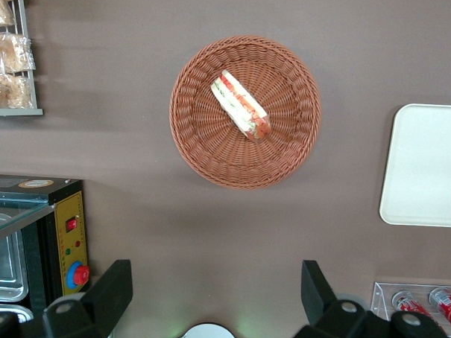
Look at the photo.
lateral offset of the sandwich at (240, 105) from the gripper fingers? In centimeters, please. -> Right by 1.4 cm.
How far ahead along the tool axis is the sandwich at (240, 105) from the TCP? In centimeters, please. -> 37.1 cm.
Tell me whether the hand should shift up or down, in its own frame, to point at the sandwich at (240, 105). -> Up.
